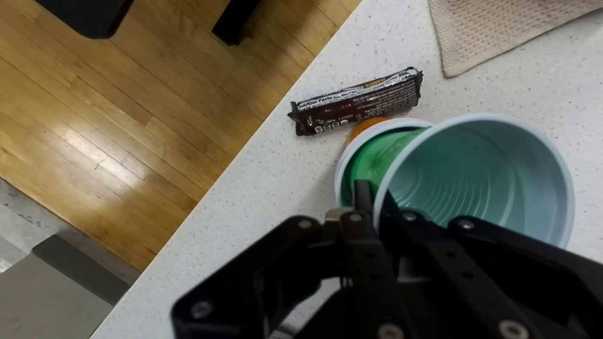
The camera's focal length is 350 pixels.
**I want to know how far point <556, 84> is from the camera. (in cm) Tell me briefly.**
The estimated depth of point <556, 84> from the camera is 33.2 cm.

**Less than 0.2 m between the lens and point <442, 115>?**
No

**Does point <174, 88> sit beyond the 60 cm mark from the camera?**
Yes

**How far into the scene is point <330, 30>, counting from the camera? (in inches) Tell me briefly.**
The distance between the lens and point <330, 30> is 41.9 in.

